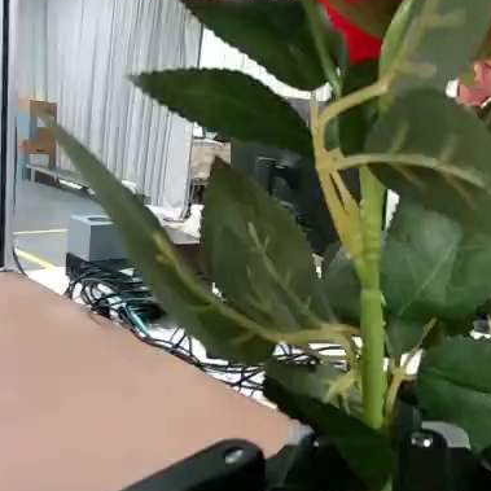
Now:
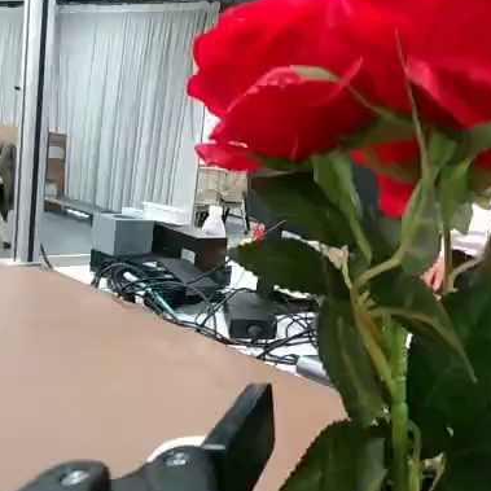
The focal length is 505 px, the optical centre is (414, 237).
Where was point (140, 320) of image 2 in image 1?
[112, 340]
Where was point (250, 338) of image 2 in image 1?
[227, 361]
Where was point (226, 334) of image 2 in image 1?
[202, 357]
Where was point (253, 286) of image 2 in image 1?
hidden
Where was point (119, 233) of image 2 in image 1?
[95, 239]
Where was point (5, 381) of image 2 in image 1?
out of view
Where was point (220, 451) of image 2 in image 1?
on the gripper
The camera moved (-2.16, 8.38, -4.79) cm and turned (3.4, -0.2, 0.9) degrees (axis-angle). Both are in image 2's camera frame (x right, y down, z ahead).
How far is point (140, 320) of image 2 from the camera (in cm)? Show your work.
In image 1: (112, 340)
Lens distortion: small
Without the rotation = (112, 340) rotated by (-3.4, 0.2, -0.9) degrees = (112, 376)
Shift in y = 376 - 320 = 56 px
Pixels from centre = 376 - 237 = 139 px
Depth = (focal length * move down - pixels from centre * move ahead) / shift = (505 * 8.38 - 139 * (-4.79)) / 56 = (4231.9 - (-665.81)) / 56 = 4897.71 / 56 = 87.5 cm
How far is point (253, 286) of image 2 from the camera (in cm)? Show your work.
In image 1: hidden, so can't triangulate
Estimated depth ≈ 119.3 cm
